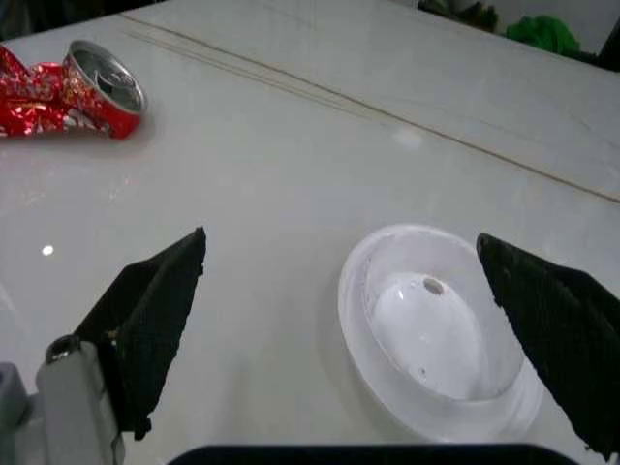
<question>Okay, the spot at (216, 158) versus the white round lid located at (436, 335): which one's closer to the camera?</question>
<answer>The white round lid located at (436, 335)</answer>
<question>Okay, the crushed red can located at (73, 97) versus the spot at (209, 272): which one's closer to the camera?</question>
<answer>The spot at (209, 272)</answer>
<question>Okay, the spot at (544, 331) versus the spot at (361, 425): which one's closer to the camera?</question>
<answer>The spot at (544, 331)</answer>
